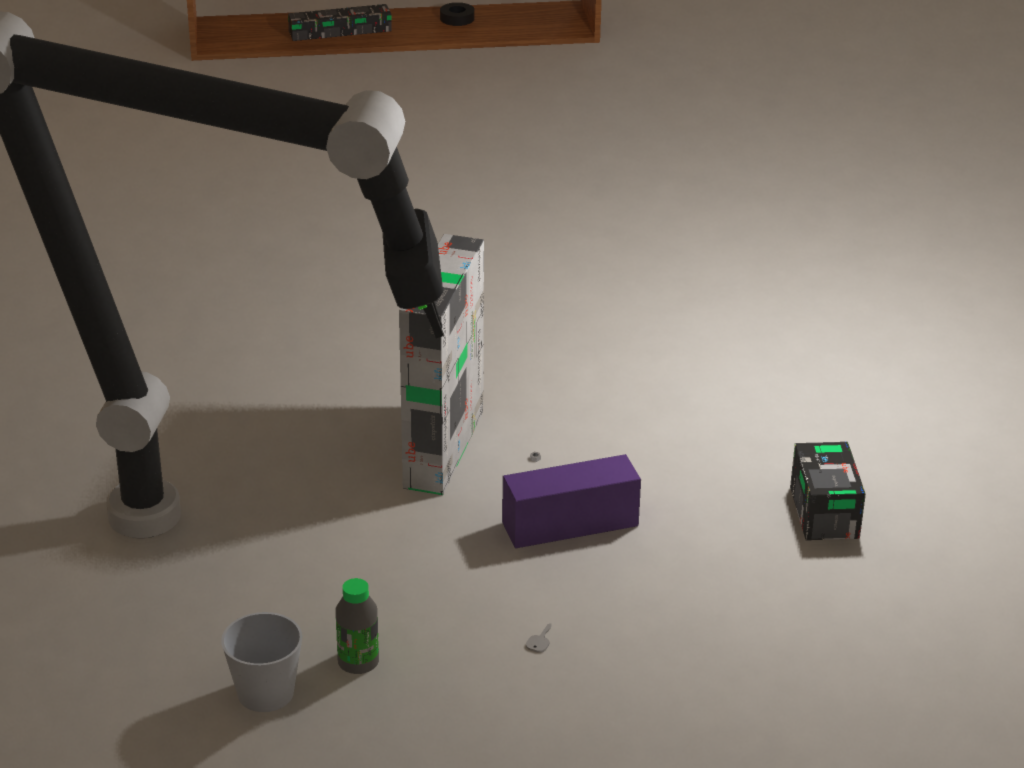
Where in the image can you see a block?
(570, 500)

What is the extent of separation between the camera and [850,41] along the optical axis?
3936mm

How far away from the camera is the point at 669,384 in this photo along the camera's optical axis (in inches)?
117.18

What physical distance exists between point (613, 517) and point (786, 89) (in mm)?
1335

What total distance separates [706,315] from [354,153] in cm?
98.1

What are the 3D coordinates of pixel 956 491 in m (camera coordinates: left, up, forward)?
(-0.585, -0.142, 2.774)

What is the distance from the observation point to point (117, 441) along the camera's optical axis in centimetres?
259.6

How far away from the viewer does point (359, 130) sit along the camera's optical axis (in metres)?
2.258

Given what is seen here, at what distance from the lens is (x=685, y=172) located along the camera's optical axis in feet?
11.485

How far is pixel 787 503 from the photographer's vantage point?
274.9 centimetres

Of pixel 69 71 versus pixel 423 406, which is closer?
pixel 69 71

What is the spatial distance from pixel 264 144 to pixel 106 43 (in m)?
0.515

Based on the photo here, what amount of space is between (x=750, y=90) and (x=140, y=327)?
1260mm

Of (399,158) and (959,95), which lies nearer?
(399,158)

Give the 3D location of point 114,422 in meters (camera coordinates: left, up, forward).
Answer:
(0.487, -0.047, 2.580)

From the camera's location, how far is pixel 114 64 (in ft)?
7.623

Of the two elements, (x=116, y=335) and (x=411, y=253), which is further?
(x=116, y=335)

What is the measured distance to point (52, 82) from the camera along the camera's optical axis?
92.02 inches
